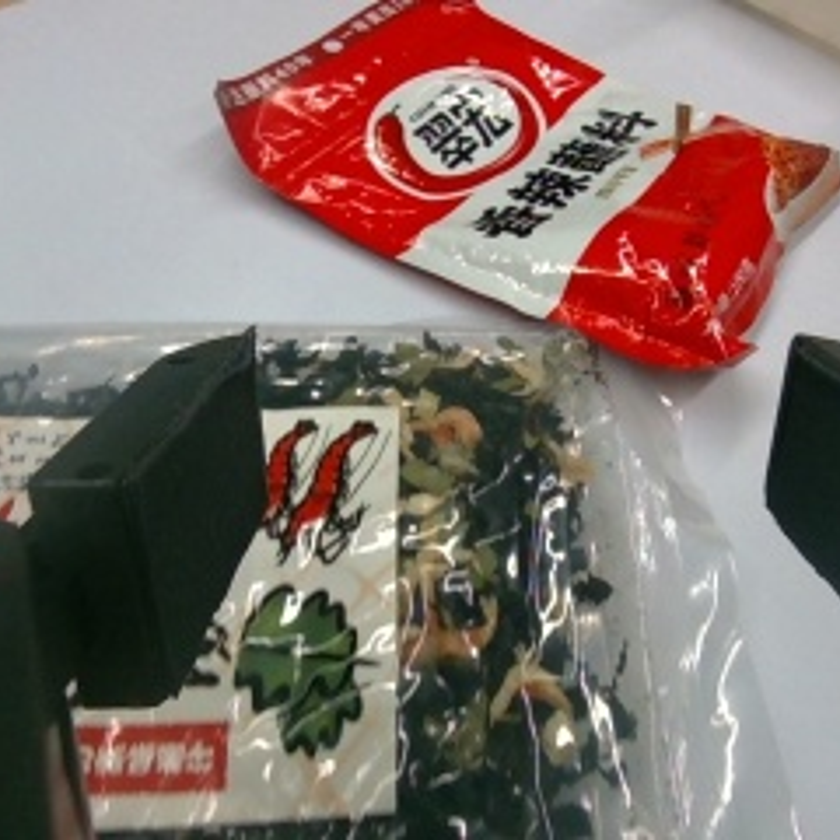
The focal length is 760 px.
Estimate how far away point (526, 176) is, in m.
0.29
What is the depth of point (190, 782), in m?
0.15
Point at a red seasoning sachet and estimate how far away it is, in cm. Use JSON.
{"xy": [537, 159], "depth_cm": 30.4}
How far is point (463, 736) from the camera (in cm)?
15.7
